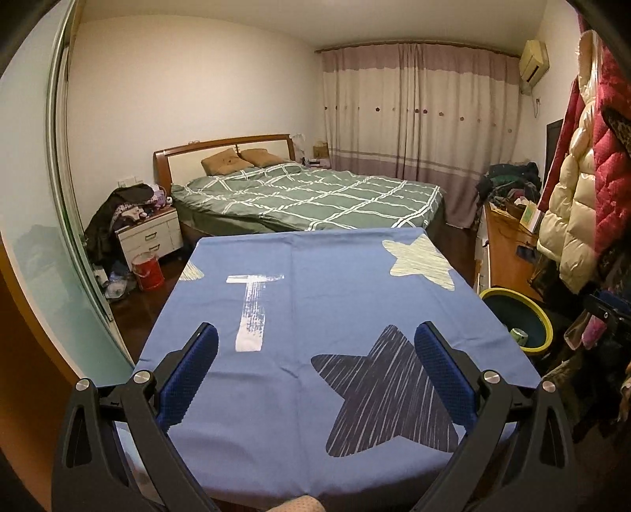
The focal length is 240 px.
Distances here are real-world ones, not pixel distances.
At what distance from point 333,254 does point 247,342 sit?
0.995 feet

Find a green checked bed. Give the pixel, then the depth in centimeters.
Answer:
[316,193], 179.0 centimeters

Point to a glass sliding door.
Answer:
(59,236)

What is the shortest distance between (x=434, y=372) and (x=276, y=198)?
1.666m

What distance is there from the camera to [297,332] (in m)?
0.358

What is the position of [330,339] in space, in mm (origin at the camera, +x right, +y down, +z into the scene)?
(25, 118, 344)

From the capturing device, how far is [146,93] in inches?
58.29

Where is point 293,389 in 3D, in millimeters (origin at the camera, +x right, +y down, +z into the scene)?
(-24, 161, 268)

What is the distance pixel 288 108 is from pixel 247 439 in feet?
11.852

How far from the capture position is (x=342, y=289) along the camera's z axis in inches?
17.82

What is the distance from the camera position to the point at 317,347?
330 mm

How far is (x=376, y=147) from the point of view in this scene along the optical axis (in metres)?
3.072

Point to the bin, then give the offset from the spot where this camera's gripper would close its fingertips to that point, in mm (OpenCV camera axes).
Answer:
[509, 294], offset (528, 58, 358)

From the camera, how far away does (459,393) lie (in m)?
0.065

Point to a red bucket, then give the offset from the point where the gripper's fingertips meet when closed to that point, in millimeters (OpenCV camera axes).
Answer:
[148, 272], offset (-1280, 64, 1443)

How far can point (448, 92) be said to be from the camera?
2.159 metres

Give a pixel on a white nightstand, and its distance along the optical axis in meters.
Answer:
(148, 236), 1.676 meters

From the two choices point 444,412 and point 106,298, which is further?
point 106,298

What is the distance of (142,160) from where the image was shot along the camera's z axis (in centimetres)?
174.0

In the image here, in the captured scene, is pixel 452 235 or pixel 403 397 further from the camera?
pixel 452 235

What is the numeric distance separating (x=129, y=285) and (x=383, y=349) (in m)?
2.037

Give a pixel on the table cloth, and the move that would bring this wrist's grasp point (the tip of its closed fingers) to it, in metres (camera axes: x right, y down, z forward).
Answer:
[316, 284], offset (0.006, 0.013, 0.339)

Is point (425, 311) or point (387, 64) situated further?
point (387, 64)
